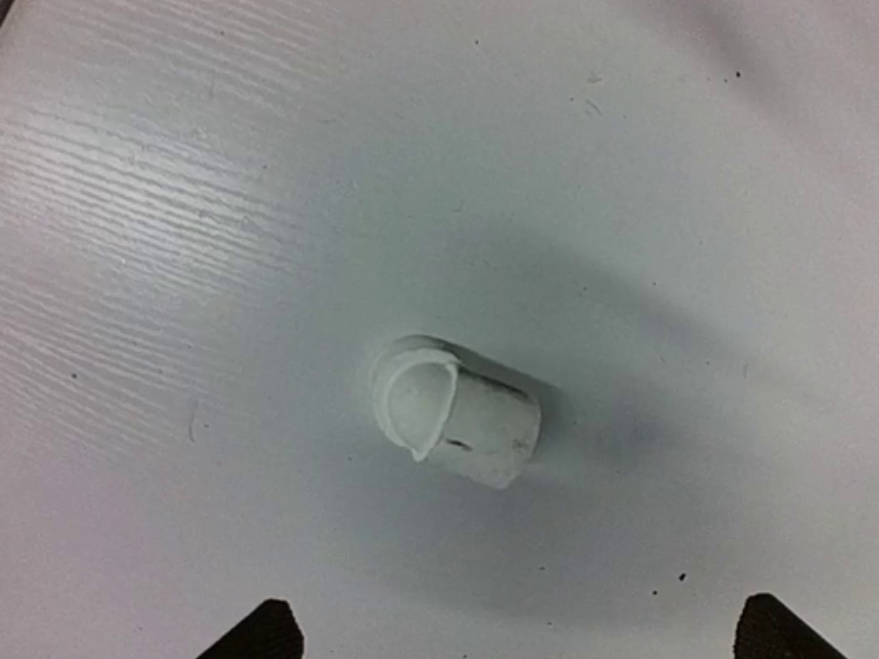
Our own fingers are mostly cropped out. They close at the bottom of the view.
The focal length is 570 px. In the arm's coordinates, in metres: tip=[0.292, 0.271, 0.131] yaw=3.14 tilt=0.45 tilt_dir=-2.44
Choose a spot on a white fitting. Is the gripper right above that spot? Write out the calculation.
White fitting: pixel (459, 420)
Spot straight below the gripper: (434, 469)
Gap right in the image ≈ 0.008 m
Gap up in the image ≈ 0.016 m
Image right, in the arm's axes = (cos(yaw), sin(yaw)) = (cos(3.14), sin(3.14)) = (-1.000, 0.002)
Image up, in the arm's axes = (-sin(yaw), cos(yaw)) = (-0.002, -1.000)
Move = gap right · image right + gap up · image up = 0.008 · (-1.000, 0.002) + 0.016 · (-0.002, -1.000) = (-0.008, -0.016) m
Target = tip + move = (0.292, 0.271) + (-0.008, -0.016) = (0.284, 0.255) m
Length of the move = √((-0.008)² + (-0.016)²) = 0.018 m
Lined up (within 0.02 m)? 0.018 < 0.02, so yes
